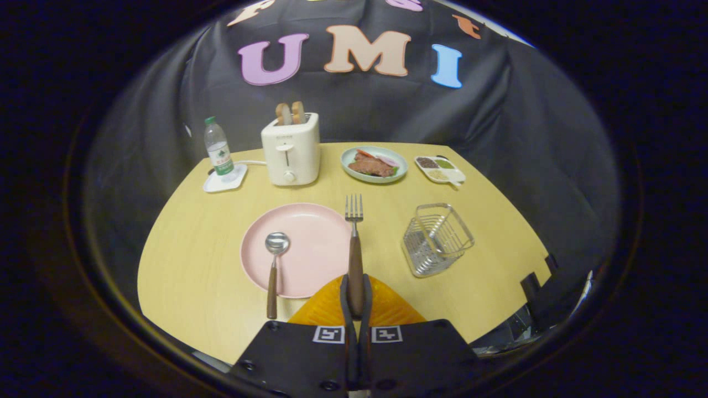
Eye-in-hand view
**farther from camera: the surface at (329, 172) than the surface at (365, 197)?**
Yes.

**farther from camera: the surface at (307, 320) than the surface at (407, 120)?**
No.

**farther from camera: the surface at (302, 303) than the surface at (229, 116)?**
No.

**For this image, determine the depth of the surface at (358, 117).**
Around 70.8 cm.

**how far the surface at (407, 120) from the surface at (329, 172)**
Around 50.5 cm.

